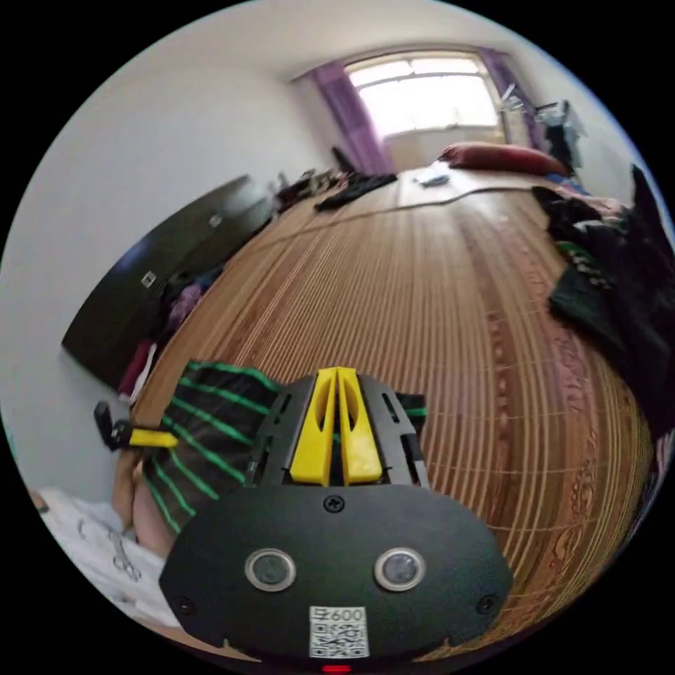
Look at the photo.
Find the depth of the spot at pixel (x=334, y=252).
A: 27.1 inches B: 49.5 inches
A
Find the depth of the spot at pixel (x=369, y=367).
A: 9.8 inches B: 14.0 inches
B
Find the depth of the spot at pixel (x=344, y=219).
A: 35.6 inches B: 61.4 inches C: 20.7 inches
A
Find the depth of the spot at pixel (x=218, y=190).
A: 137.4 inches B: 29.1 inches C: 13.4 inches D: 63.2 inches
D
